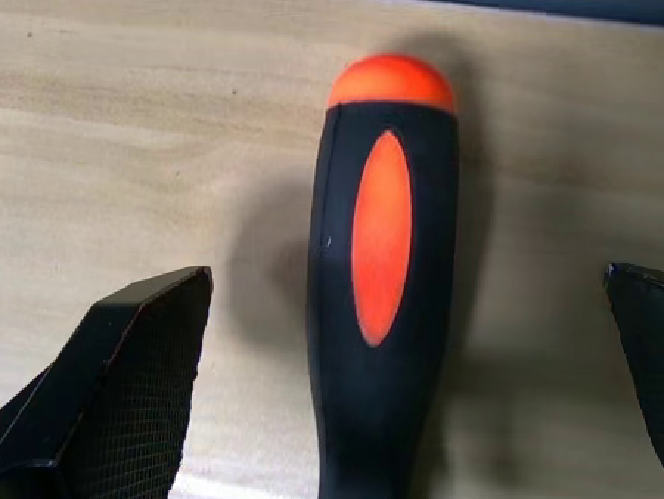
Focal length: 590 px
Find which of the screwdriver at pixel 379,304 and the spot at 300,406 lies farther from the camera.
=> spot at 300,406
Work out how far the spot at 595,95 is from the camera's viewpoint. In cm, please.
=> 11.2
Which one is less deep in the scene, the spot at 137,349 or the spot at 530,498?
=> spot at 137,349
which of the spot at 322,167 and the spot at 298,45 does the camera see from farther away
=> spot at 298,45
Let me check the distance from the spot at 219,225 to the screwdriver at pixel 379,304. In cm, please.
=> 4.4
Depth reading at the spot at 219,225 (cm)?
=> 12.1
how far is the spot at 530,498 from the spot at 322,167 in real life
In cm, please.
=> 7.1
